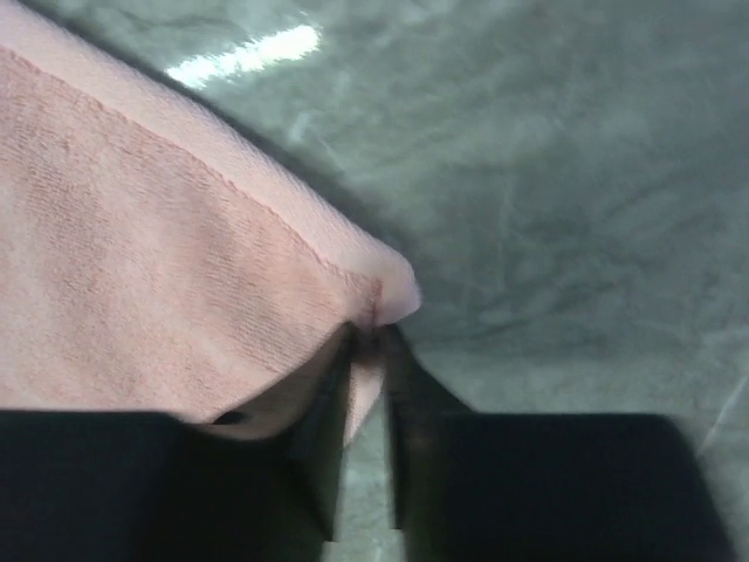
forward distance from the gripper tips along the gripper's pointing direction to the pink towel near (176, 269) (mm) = 12
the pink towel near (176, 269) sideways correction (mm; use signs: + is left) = 59
